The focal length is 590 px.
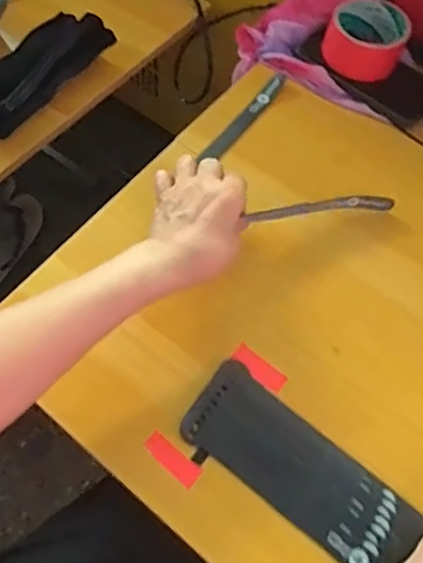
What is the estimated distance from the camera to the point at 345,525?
465mm

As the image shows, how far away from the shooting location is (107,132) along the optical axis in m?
1.260

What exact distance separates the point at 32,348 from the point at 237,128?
365 millimetres

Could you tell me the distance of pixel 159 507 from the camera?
1.540 ft

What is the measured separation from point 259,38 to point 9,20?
14.24 inches

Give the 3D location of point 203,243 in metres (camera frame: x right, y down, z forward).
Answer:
(-0.007, -0.032, 0.475)

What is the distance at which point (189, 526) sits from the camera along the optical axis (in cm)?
46.7

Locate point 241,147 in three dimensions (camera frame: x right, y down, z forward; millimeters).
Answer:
(33, -149, 640)

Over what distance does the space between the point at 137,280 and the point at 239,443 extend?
15.4cm

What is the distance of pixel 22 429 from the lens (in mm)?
1035

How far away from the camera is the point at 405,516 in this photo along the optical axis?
1.527 feet

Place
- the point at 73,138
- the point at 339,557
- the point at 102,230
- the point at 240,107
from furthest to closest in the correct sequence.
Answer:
the point at 73,138
the point at 240,107
the point at 102,230
the point at 339,557

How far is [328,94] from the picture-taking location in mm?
673

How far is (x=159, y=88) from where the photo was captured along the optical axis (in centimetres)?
125.5

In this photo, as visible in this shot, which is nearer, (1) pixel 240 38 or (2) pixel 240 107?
(2) pixel 240 107

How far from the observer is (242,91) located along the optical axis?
679 mm

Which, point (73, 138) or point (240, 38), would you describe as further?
point (73, 138)

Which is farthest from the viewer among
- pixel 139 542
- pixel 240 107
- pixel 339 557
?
pixel 240 107

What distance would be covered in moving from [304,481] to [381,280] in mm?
221

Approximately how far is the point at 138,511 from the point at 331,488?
0.518 feet

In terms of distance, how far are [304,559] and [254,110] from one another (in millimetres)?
449

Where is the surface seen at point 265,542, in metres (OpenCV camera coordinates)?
(0.038, 0.190, 0.465)

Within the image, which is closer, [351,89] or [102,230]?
[102,230]
